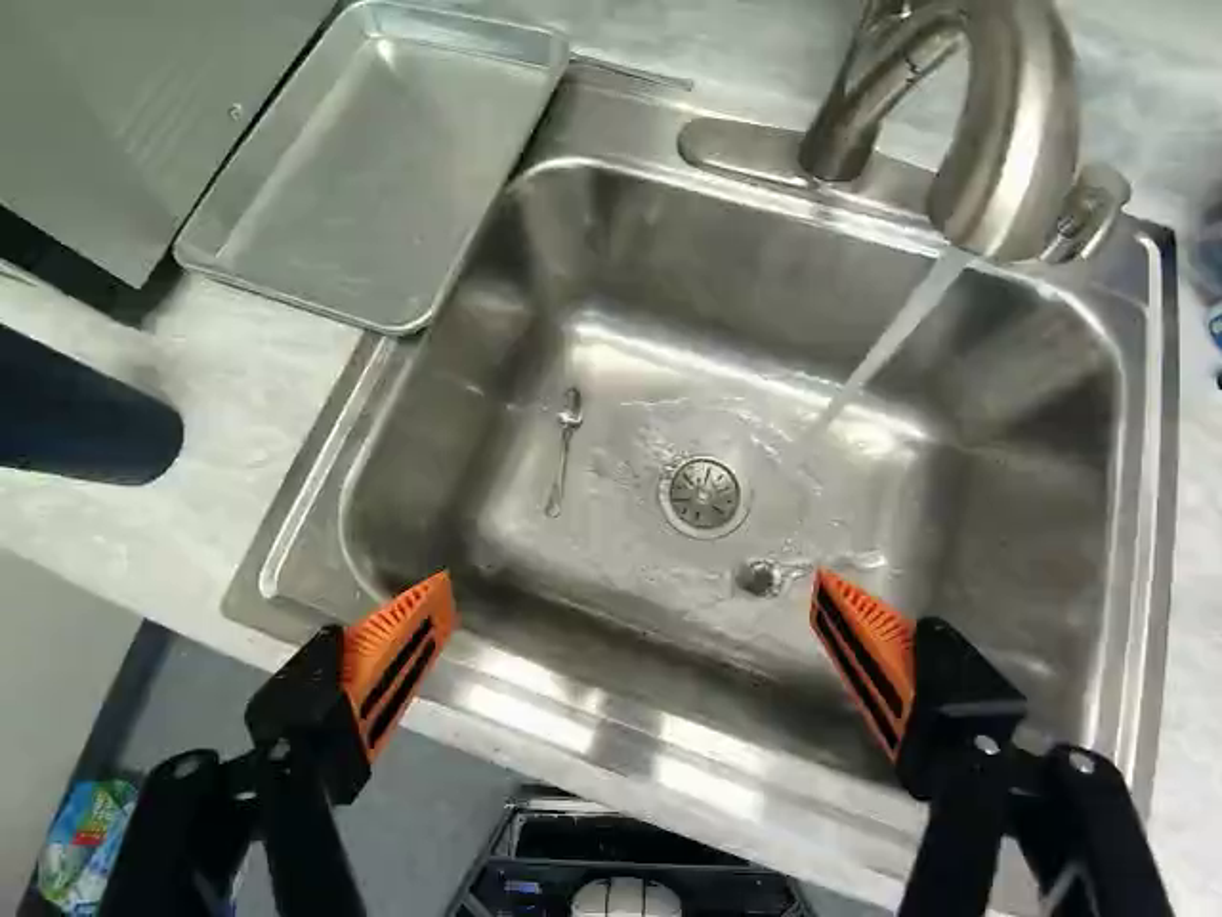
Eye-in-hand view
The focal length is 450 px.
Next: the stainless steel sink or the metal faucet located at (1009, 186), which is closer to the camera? the metal faucet
